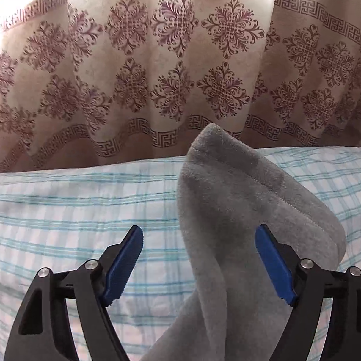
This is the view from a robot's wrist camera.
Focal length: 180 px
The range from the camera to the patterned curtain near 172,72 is 12 inches.
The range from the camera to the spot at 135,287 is 6 inches.
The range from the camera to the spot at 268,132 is 19 inches.
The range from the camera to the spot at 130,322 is 5 inches.
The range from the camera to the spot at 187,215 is 5 inches.
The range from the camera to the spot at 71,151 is 19 inches.
